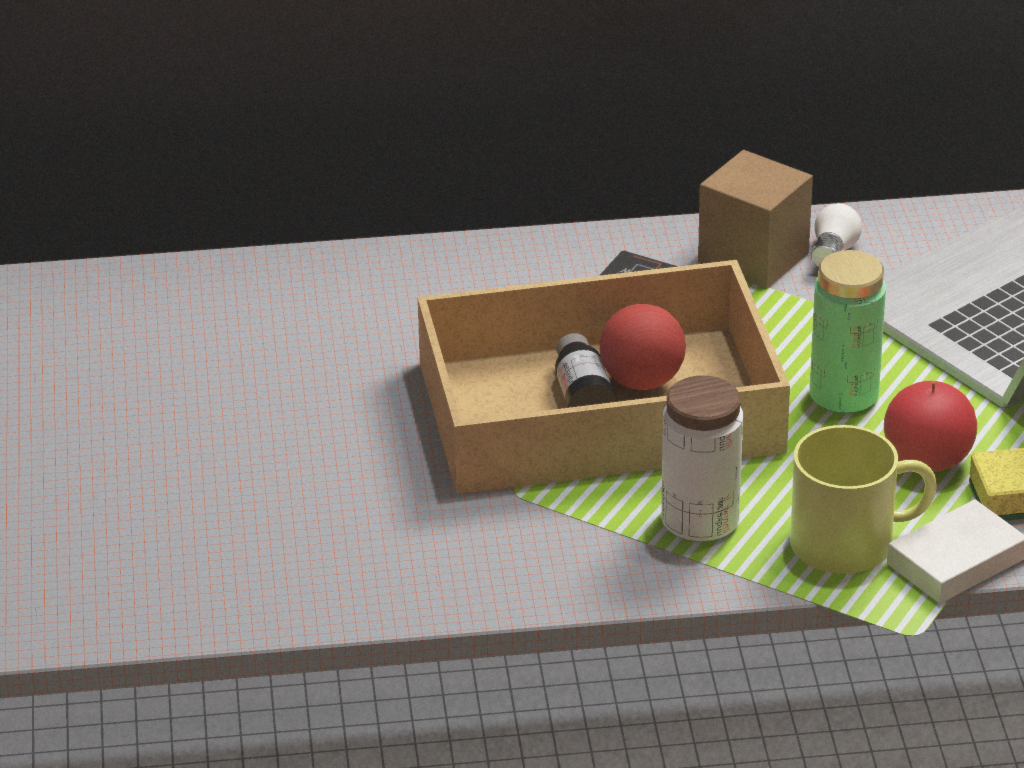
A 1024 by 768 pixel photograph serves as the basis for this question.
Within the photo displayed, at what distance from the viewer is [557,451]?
301.4 cm

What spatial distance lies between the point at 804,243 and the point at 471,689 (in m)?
0.787

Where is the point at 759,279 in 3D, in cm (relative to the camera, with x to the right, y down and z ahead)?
(23.6, -10.0, 326.7)

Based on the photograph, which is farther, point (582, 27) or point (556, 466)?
point (582, 27)

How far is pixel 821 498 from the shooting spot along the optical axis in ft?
9.471

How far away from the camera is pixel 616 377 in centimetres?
310.4

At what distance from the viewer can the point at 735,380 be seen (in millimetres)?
3147

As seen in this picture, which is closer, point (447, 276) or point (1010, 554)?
point (1010, 554)

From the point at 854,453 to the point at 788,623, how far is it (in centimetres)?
16.4

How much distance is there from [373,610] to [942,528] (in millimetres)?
493

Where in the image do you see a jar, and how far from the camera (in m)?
(701, 458), 2.902 m

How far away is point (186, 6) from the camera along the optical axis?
338.6 cm

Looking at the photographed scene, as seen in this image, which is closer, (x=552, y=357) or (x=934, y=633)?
(x=552, y=357)

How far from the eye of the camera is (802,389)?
3.140m

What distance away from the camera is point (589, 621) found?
2.882m

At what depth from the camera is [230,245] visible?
3.559 metres

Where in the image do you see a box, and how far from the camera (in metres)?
(956,551), 2.912 metres

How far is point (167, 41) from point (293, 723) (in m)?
0.819

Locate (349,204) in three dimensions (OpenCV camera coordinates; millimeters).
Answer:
(-168, -186, 3546)
